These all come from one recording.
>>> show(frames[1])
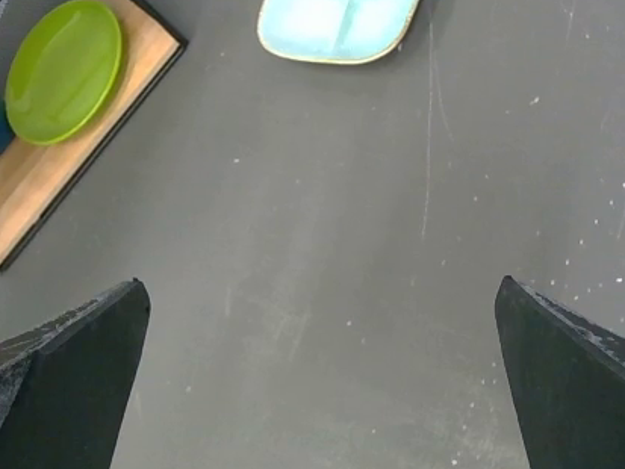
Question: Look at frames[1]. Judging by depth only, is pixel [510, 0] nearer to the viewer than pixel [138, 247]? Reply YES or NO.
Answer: YES.

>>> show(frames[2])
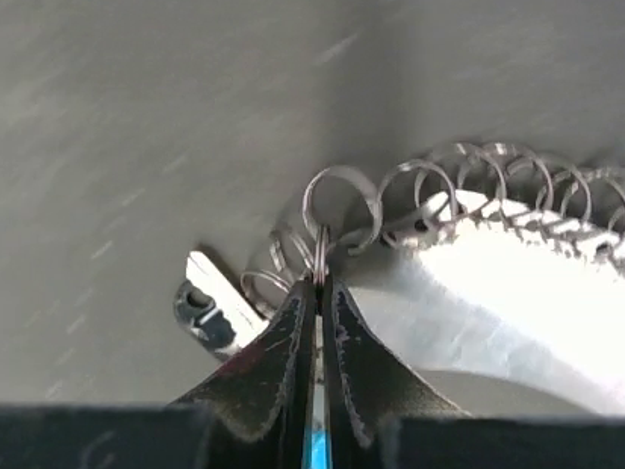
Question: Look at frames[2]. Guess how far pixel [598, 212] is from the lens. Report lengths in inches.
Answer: 5.9 inches.

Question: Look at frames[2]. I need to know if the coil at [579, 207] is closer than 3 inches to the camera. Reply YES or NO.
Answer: NO.

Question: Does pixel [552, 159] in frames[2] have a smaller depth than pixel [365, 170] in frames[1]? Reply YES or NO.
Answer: YES.

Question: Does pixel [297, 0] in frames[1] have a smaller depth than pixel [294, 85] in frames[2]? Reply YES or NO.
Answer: NO.

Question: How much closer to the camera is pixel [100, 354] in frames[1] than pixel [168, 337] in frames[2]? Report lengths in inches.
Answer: 2.4 inches.

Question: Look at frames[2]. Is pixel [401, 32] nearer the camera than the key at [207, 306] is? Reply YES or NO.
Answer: YES.

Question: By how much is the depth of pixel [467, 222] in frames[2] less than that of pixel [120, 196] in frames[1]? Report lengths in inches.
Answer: 15.4 inches.

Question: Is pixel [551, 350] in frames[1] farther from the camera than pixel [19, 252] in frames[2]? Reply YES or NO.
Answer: NO.

